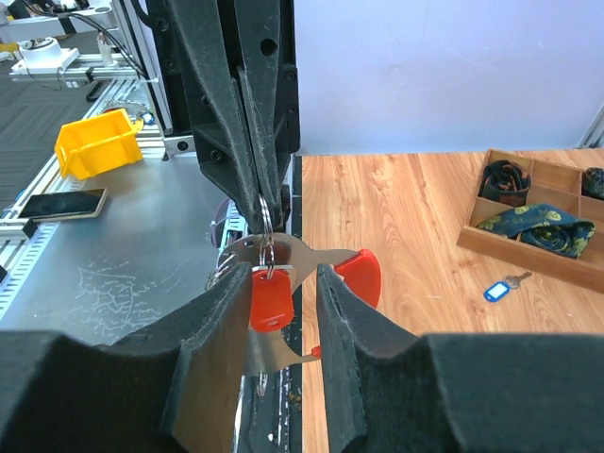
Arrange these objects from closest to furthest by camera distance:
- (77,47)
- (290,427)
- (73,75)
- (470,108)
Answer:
1. (290,427)
2. (470,108)
3. (73,75)
4. (77,47)

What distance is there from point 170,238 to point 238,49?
1.911 feet

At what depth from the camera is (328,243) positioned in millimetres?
674

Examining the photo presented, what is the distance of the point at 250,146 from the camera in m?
0.158

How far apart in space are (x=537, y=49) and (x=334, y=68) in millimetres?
415

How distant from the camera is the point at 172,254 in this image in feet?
2.184

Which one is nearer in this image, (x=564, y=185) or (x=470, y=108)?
(x=564, y=185)

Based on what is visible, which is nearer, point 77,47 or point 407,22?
point 407,22

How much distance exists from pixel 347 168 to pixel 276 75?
26.51 inches

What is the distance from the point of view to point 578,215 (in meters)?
0.643

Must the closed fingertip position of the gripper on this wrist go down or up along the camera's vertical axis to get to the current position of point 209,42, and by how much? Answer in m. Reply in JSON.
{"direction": "up", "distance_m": 0.098}

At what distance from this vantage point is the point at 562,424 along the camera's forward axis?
2.9 centimetres

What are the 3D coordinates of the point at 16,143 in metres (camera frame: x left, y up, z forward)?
(1.875, 0.533, 2.408)

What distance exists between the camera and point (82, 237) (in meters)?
0.701

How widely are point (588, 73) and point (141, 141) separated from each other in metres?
1.037

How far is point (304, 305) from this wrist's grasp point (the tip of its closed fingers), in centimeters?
45.3

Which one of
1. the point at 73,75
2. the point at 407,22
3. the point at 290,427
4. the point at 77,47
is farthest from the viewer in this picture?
the point at 77,47

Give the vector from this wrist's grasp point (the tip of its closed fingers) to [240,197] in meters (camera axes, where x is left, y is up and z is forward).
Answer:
(0.022, 0.032, 0.027)

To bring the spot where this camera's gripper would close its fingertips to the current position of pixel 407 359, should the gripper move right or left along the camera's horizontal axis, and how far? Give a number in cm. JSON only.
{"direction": "right", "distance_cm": 1.8}

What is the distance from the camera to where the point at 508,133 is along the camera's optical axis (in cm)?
87.7

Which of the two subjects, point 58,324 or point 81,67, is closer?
point 58,324

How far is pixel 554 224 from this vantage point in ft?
1.935

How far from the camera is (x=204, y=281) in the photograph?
2.039ft

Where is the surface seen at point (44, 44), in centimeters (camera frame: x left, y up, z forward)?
(81.6, 57.6, 116.5)

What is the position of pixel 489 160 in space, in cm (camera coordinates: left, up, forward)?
(-39.7, 13.2, 76.2)

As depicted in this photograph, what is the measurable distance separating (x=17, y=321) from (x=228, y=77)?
24.95 inches

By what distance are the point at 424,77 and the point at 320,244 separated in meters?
0.437
